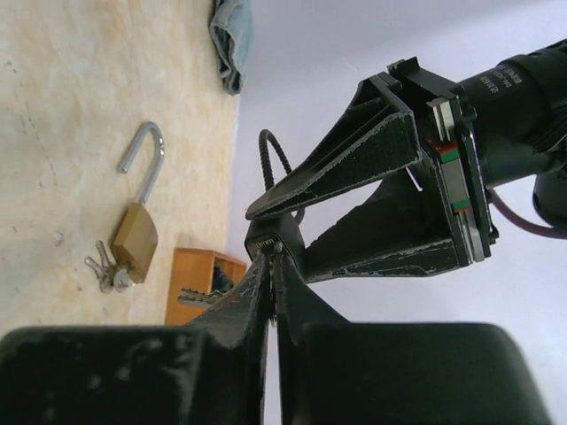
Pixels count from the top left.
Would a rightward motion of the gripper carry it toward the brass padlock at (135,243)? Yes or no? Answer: no
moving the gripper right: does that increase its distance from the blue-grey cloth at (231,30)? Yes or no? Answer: yes
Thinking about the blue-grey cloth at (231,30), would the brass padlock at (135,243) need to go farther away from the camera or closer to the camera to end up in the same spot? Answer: farther
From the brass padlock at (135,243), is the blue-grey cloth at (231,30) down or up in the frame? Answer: up
